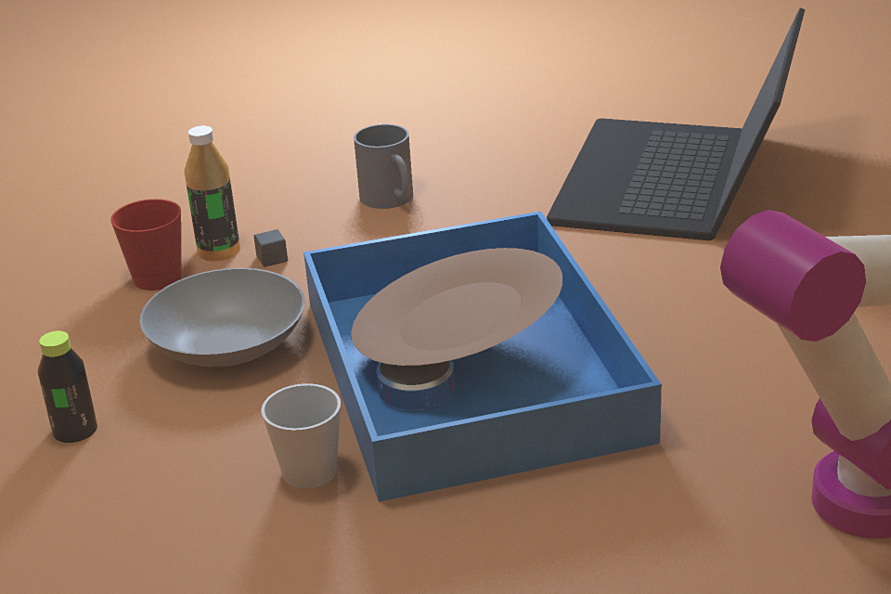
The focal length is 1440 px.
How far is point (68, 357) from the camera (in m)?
1.518
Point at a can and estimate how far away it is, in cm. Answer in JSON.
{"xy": [416, 385], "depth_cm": 154.7}
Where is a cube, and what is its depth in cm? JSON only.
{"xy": [270, 248], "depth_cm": 185.3}
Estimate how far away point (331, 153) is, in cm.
214.7
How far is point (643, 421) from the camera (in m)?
1.477
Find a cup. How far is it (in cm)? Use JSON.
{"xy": [150, 241], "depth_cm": 178.1}
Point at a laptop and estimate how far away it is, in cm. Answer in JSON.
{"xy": [667, 168], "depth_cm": 201.4}
